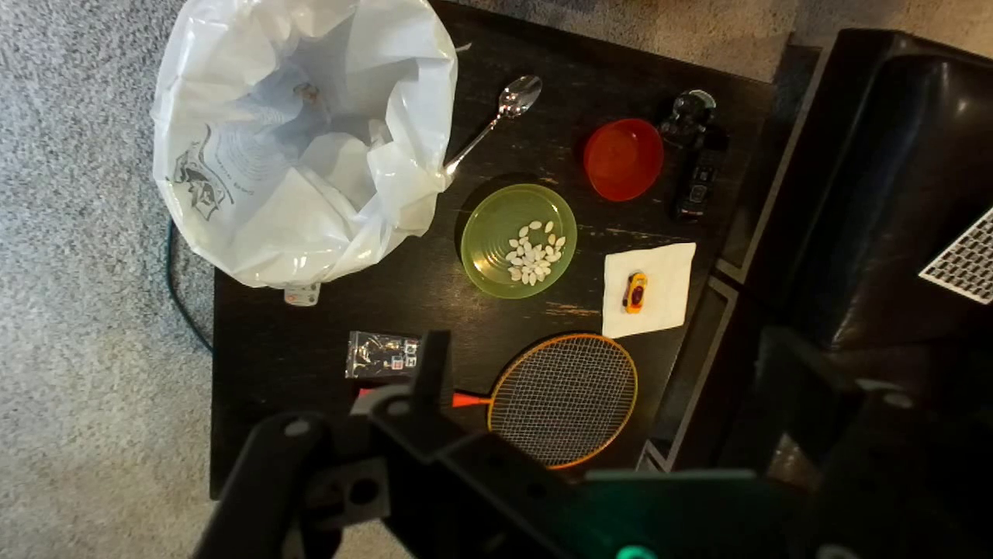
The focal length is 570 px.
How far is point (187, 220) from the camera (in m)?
0.428
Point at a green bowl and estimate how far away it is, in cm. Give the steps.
Pixel: (489, 226)
Opposite edges: (468, 278), (568, 205)
Apparent size = √((568 − 468)² + (278 − 205)²) = 124 px
True size ≈ 19.1 cm
Distance = focal length × true size ÷ apparent size = 570 × 19.1 ÷ 124 = 87.8 cm
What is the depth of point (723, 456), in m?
1.461
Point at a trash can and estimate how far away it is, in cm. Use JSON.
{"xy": [257, 241], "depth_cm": 47.4}
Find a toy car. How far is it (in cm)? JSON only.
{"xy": [634, 293], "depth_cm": 98.4}
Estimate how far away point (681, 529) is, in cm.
8.4
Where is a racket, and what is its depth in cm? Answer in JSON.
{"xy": [562, 399], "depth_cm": 104.6}
